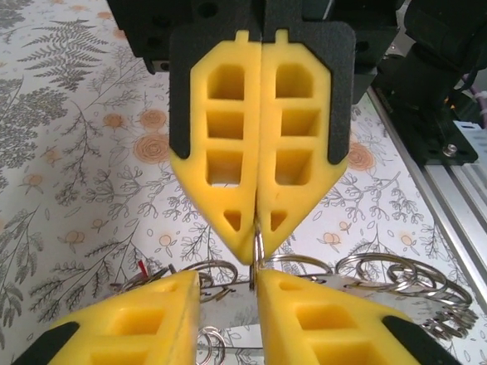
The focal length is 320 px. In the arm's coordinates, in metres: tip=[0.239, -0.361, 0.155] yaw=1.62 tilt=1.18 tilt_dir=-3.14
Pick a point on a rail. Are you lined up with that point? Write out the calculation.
Rail: pixel (445, 207)
Spot straight below the gripper: below the image
Error right in the image ≈ 0.220 m
Error up in the image ≈ 0.133 m
Image right, in the arm's axes = (cos(yaw), sin(yaw)) = (cos(1.62), sin(1.62)) = (-0.049, 0.999)
Image up, in the arm's axes = (-sin(yaw), cos(yaw)) = (-0.999, -0.049)
Move = error right · image right + error up · image up = 0.220 · (-0.049, 0.999) + 0.133 · (-0.999, -0.049) = (-0.144, 0.213) m
Goal = tip + move = (0.239, -0.361) + (-0.144, 0.213) = (0.095, -0.148) m
Length of the move = √((-0.144)² + 0.213²) = 0.257 m
Lined up (within 0.02 m)? 0.257 ≥ 0.02, so no
